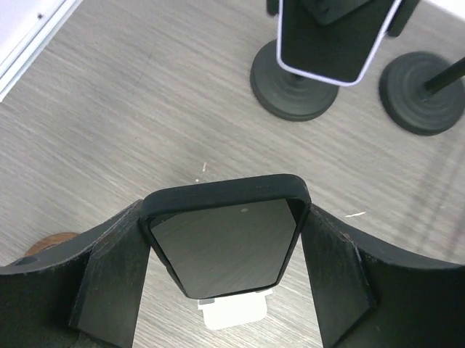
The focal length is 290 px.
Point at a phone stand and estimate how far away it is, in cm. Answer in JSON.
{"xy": [422, 90], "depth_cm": 34.9}
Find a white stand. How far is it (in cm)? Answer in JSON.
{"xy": [237, 309], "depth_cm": 29.7}
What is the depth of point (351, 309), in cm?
8.8
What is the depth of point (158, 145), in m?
0.330
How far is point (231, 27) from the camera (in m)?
0.367
